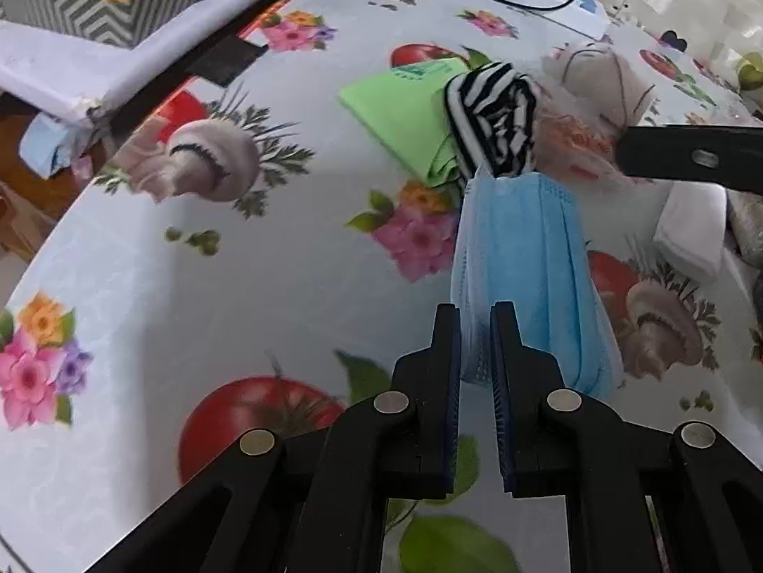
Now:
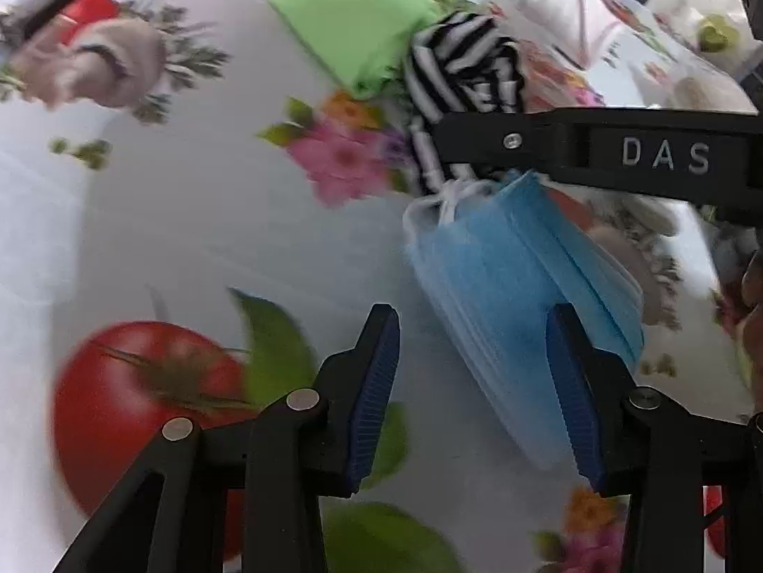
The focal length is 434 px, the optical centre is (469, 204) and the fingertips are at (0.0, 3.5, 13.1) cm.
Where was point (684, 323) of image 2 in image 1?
[722, 361]
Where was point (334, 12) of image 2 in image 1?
[399, 106]
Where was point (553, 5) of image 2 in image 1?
[593, 76]
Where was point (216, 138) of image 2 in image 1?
[310, 227]
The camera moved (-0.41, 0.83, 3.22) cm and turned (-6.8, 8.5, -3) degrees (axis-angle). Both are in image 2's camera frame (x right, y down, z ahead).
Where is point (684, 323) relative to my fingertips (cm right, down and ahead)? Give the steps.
Same point in image 1: (722, 361)
Lens distortion: too large to triangulate
Depth ≈ 20.1 cm
Right of the camera ≈ 11.3 cm
Down from the camera ≈ 6.2 cm
Offset = (right, down, depth) − fingertips = (11.3, 6.2, 20.1) − (0.0, 3.5, 13.1) = (11.3, 2.7, 7.0) cm
Between the fingers? no
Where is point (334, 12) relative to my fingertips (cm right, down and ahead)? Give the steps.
Same point in image 1: (399, 106)
Lens distortion: too large to triangulate
Depth ≈ 18.4 cm
Right of the camera ≈ -6.4 cm
Down from the camera ≈ -9.1 cm
Offset = (right, down, depth) − fingertips = (-6.4, -9.1, 18.4) − (0.0, 3.5, 13.1) = (-6.4, -12.6, 5.3) cm
Between the fingers? no
